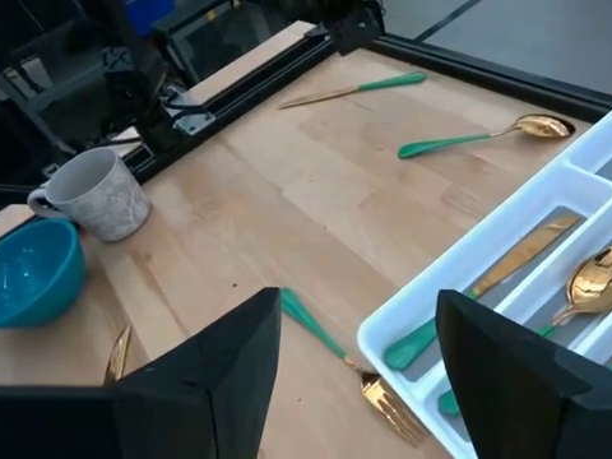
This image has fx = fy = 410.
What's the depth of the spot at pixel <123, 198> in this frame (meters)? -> About 0.547 m.
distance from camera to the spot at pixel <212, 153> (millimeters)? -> Depth: 651 mm.
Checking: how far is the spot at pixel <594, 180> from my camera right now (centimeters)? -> About 36.2 cm.
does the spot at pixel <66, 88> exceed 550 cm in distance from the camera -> No
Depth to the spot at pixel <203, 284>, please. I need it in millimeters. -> It's roughly 482 mm from the lens.
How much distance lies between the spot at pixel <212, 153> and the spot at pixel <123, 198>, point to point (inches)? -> About 6.3 in apart.
